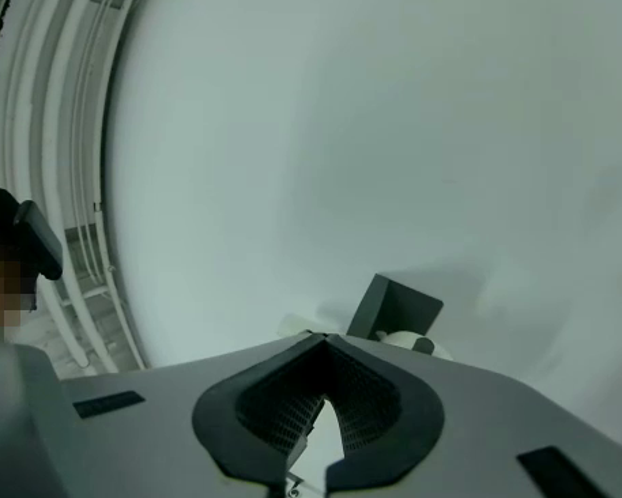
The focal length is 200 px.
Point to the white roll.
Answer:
(415, 344)

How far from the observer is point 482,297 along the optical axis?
0.628 ft

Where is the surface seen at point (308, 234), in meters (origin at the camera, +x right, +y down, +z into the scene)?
(-0.004, -0.020, 0.285)

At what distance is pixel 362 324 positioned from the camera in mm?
192

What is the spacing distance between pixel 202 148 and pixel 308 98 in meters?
0.243

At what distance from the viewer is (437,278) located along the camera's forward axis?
214mm

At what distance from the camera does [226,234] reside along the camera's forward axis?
373mm

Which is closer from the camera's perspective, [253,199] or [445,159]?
[445,159]

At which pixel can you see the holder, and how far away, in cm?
(395,309), 25.0 cm

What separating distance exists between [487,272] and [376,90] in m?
0.245

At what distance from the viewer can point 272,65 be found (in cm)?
23.3

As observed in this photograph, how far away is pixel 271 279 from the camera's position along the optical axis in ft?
1.132

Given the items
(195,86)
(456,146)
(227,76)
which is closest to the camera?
(456,146)

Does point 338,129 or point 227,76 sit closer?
point 338,129

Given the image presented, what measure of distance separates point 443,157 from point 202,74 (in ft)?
1.502

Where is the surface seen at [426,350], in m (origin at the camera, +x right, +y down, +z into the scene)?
(0.108, 0.099, 0.169)

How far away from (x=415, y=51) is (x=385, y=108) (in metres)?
0.076

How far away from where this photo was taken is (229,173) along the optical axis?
32.8 centimetres

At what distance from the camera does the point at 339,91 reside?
8.04 inches
